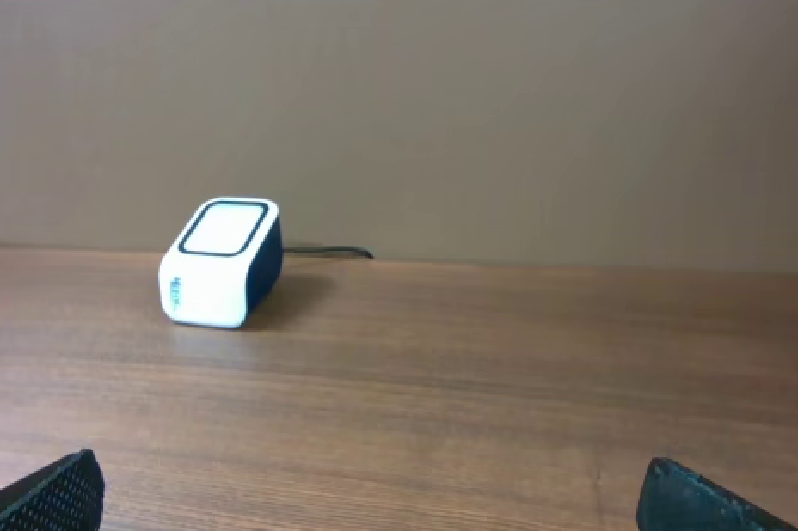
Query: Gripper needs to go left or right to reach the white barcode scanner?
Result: left
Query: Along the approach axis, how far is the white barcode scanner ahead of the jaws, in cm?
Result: 38.7 cm
